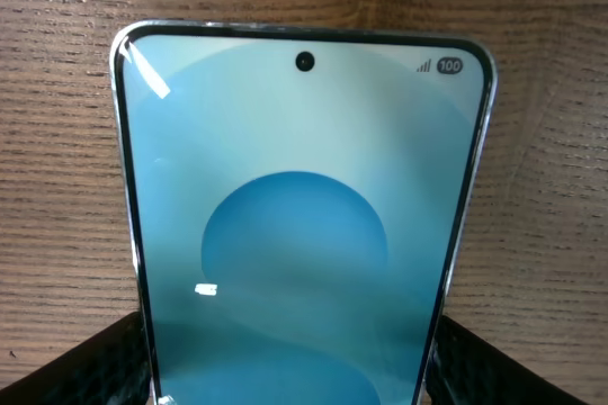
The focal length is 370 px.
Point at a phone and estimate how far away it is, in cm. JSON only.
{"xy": [303, 129], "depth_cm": 7.0}
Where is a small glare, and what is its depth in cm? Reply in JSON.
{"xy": [205, 288], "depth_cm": 8.1}
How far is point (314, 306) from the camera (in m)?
0.083
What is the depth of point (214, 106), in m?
0.068
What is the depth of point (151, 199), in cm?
7.4
